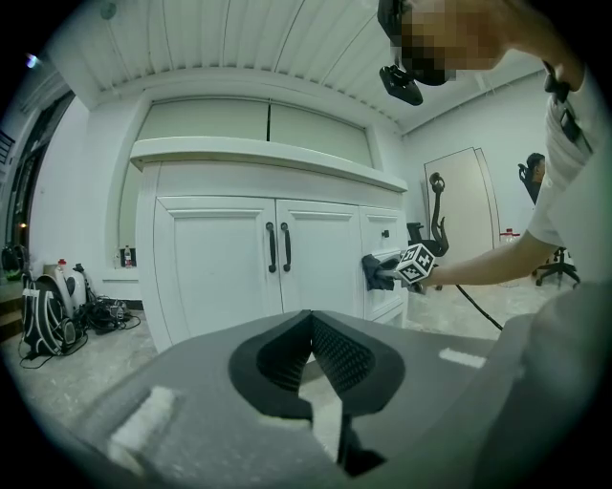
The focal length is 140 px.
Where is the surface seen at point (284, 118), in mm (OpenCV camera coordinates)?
(-301, -1618, 1561)

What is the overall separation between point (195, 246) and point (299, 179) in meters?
0.307

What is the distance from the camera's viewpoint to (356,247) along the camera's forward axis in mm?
462

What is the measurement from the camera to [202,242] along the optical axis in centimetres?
27.2

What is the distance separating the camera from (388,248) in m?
0.543

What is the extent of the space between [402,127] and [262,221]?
11.752 ft

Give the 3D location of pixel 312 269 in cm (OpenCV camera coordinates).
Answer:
(1.3, 7.9, 38.6)

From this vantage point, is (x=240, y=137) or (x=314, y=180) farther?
(x=240, y=137)

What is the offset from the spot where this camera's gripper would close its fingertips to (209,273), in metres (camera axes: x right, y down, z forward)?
(-0.219, 0.018, 0.165)

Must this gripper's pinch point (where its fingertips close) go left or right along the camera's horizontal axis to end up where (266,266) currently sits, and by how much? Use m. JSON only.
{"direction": "left", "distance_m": 0.105}

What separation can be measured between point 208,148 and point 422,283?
0.654 metres

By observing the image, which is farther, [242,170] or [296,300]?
[296,300]

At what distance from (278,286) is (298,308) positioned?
0.087m

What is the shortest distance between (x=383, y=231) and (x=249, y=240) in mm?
487

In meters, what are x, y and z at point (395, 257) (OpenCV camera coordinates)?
(0.297, 0.056, 0.441)

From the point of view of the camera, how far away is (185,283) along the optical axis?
0.249 meters

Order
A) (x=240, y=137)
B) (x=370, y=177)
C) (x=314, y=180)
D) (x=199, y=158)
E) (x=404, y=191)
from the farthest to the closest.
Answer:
1. (x=240, y=137)
2. (x=404, y=191)
3. (x=370, y=177)
4. (x=314, y=180)
5. (x=199, y=158)

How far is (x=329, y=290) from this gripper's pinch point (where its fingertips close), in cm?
31.7

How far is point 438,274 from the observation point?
0.305 metres

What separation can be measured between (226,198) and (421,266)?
49.8 centimetres

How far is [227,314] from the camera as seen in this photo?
0.283m

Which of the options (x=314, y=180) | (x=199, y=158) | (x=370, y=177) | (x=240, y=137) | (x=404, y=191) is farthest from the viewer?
(x=240, y=137)

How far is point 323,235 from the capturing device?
0.409m

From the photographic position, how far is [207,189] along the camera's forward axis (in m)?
0.276

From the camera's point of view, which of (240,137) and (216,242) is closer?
(216,242)

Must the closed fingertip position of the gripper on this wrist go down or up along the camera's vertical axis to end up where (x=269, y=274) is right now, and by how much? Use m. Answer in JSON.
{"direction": "down", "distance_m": 0.027}

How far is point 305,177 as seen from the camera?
386 mm
